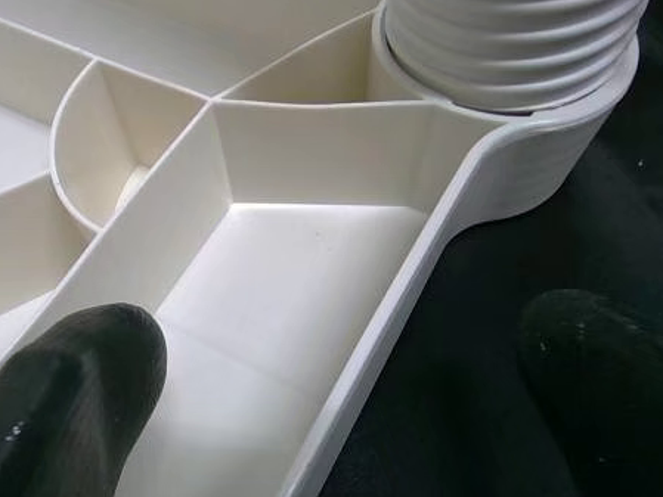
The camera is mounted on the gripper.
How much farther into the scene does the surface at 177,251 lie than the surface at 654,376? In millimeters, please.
69 mm
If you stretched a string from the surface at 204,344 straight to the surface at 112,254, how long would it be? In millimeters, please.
30 mm
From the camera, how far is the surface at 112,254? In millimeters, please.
115 mm
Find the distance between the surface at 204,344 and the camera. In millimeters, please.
132 mm
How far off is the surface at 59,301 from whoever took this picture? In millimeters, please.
110 mm
